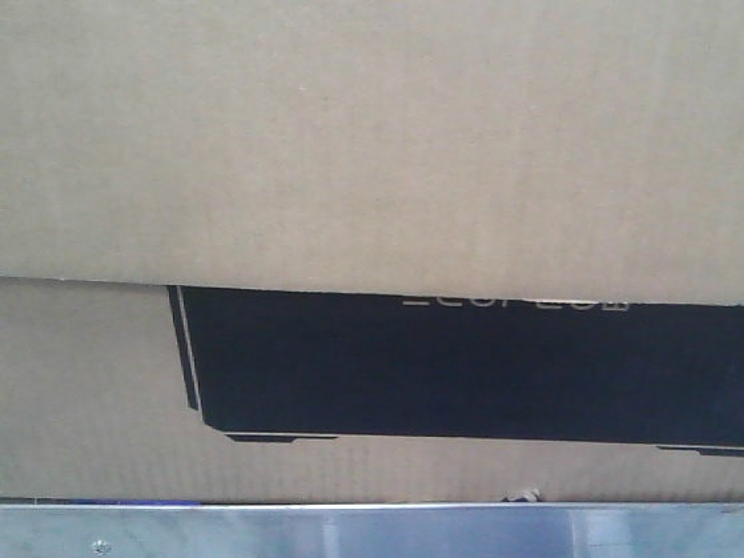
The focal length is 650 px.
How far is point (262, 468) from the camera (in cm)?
28.3
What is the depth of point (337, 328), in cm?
24.6
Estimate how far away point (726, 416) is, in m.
0.269
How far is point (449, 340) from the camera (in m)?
0.250
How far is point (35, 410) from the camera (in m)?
0.265
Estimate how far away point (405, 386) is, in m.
0.261
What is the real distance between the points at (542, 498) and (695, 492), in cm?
6.8
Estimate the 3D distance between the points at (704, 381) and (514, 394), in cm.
7.5
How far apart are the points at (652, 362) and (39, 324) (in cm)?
23.3
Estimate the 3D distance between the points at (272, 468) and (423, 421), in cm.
7.0
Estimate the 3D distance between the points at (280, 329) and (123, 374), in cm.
6.7
